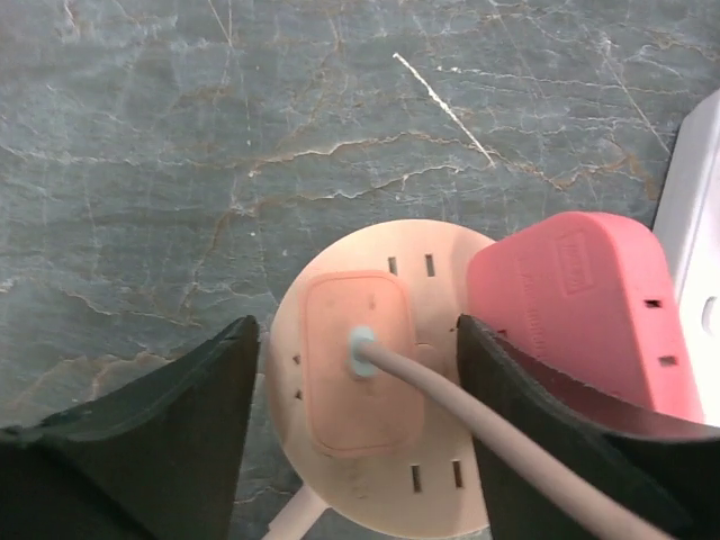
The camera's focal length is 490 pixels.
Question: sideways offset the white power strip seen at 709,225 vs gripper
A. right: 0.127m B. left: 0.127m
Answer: A.

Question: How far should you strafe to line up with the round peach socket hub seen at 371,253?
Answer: Right: 0.004m.

